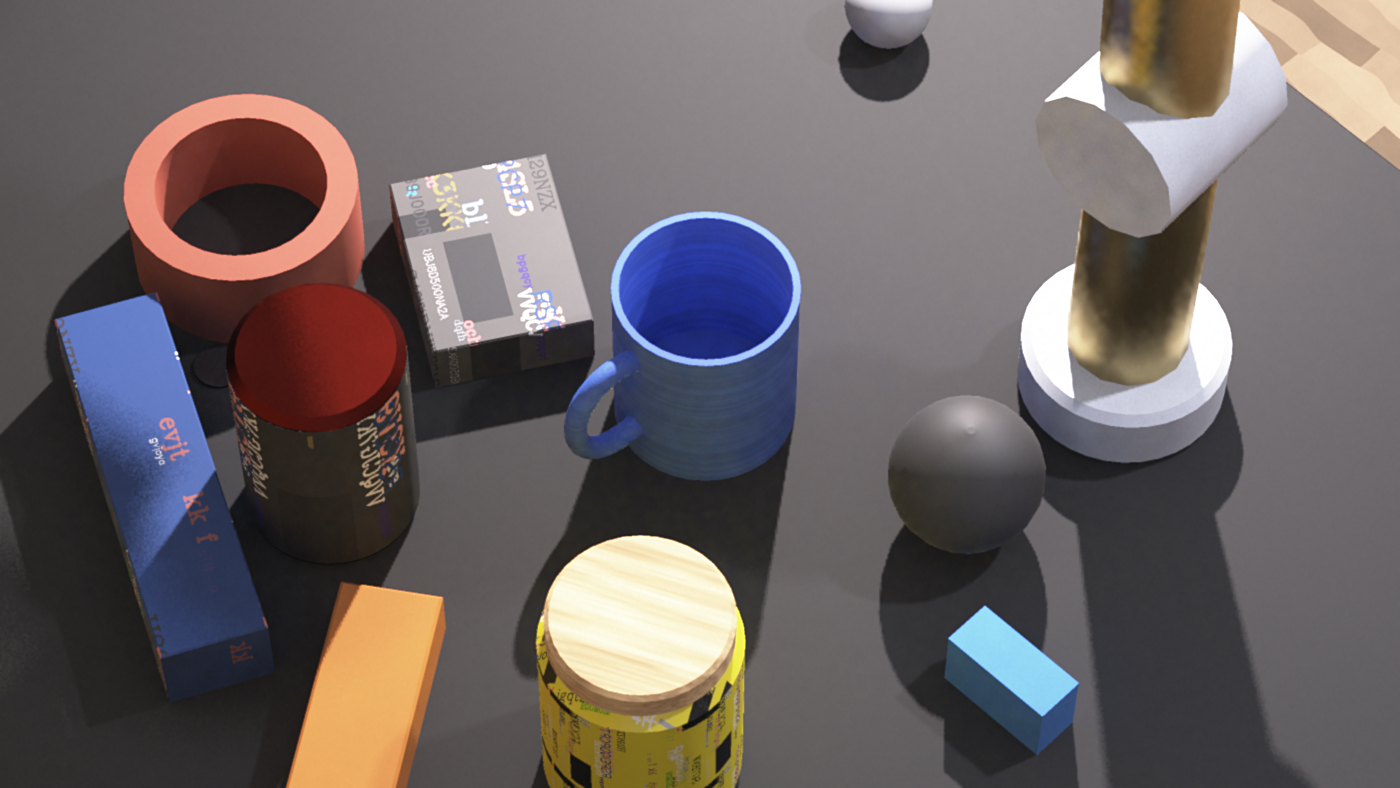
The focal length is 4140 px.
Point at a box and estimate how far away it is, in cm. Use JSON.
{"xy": [165, 498], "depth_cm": 173.3}
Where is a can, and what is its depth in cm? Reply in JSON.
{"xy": [324, 422], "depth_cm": 167.0}
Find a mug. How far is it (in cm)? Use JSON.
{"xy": [703, 315], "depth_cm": 181.4}
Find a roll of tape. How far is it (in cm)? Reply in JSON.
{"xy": [225, 159], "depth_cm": 185.6}
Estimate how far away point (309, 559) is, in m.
1.753
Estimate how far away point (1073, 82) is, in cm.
163.7
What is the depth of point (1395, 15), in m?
3.097
